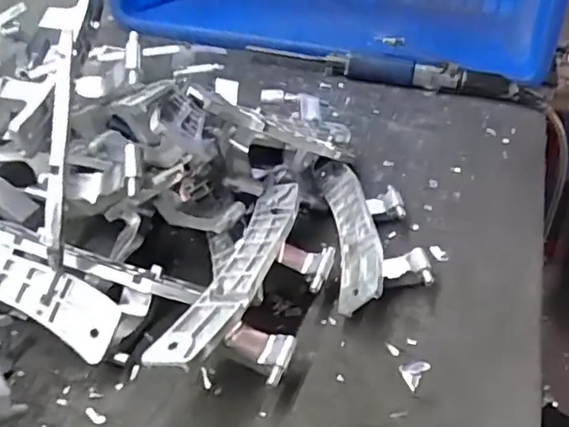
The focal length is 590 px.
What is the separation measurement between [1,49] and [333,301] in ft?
0.955

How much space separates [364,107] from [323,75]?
0.291 ft

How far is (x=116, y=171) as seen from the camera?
32.7 centimetres

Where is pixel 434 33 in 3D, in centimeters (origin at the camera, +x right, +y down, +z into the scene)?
(24.0, -28.7, 91.4)

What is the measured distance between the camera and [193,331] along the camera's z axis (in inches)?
11.48

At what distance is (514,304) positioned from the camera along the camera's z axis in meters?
0.374

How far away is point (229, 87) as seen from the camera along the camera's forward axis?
1.646ft

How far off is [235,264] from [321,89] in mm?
362

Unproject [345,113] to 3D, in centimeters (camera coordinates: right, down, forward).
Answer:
(6.3, -10.3, 59.9)

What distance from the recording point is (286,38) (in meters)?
0.714

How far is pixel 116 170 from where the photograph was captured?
328 millimetres

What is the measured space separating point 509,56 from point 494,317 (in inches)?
28.20

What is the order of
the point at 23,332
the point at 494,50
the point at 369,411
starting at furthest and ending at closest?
the point at 494,50
the point at 23,332
the point at 369,411

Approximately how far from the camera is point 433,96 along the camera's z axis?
2.123ft

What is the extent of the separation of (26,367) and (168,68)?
25.6cm

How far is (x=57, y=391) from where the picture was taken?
1.018 ft

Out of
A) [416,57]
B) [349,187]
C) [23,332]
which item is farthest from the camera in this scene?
[416,57]

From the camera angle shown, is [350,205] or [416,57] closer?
[350,205]

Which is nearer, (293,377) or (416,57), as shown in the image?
(293,377)

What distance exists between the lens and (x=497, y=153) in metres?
0.547

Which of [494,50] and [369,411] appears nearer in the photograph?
[369,411]

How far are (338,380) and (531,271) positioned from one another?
6.89 inches

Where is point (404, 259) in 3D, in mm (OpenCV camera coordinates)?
(80, 31, 386)
